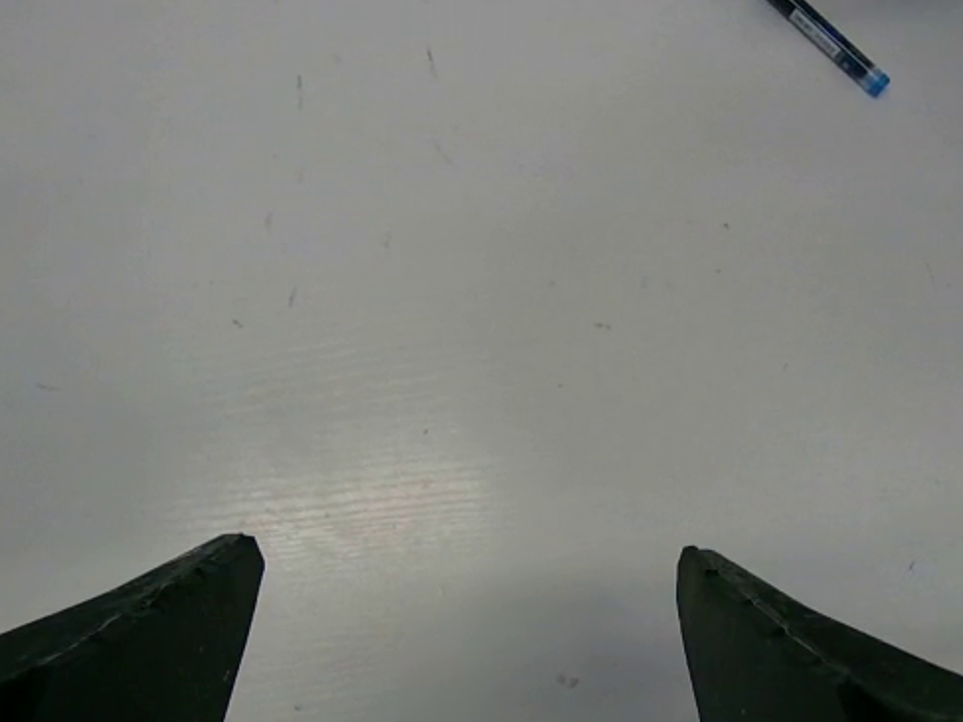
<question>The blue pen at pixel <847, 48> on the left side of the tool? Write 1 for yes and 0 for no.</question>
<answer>0</answer>
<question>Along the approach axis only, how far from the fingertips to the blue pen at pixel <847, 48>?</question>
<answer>0.310 meters</answer>
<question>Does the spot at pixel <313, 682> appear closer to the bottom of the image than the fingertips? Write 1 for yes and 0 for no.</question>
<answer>1</answer>
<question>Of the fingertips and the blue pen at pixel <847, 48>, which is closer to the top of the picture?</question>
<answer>the blue pen at pixel <847, 48></answer>
